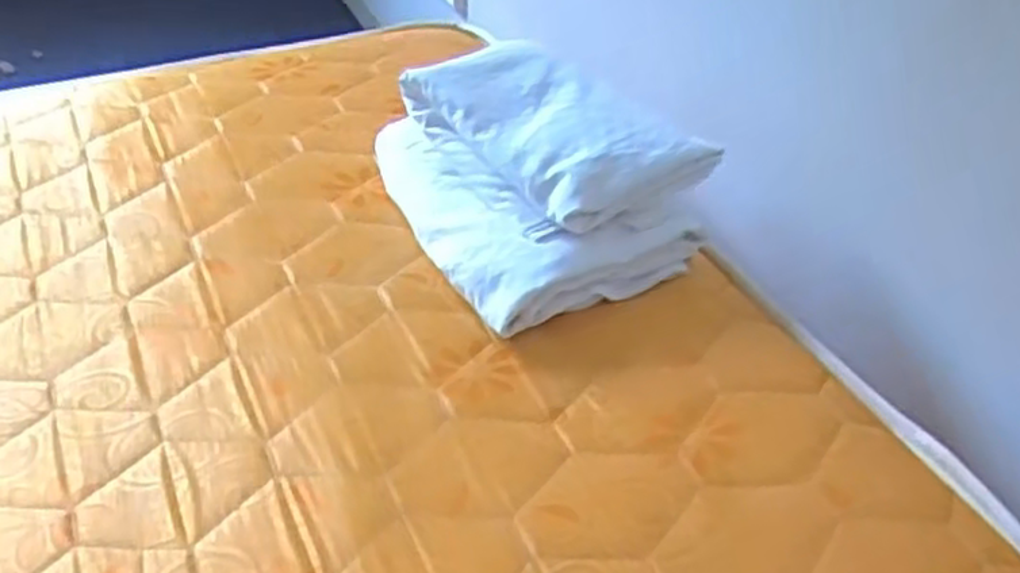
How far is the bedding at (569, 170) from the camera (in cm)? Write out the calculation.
Edges: (398, 76), (699, 244)
True span: about 35.7 cm
Span in the image = sqrt((699 - 398)^2 + (244 - 76)^2) = 345 px
Focal length: about 930 px
Depth = focal length * true span / span in the image = 930 * 35.7 / 345 = 96.2 cm
